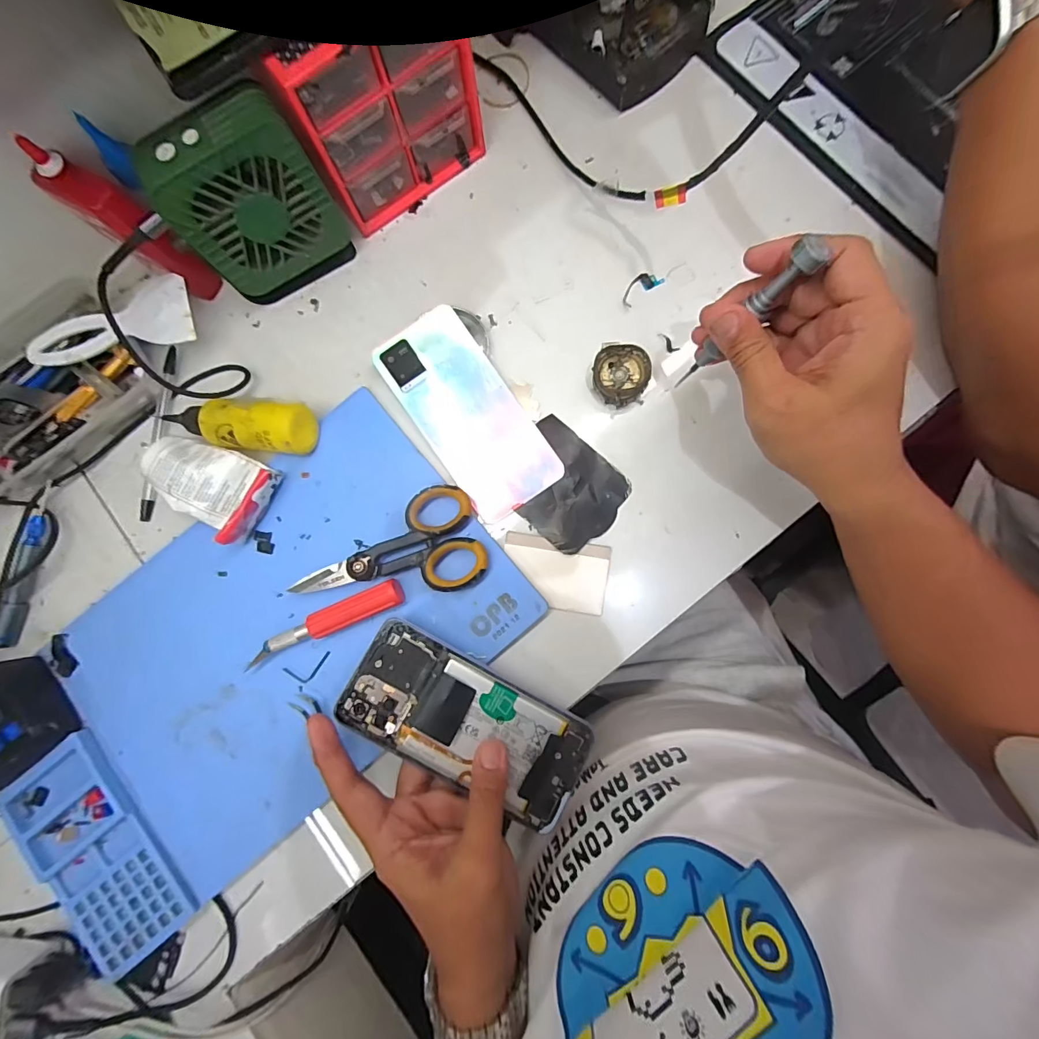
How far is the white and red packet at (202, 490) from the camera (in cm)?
33.7
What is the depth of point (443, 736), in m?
0.297
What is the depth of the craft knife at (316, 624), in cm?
32.3
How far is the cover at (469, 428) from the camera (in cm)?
34.9
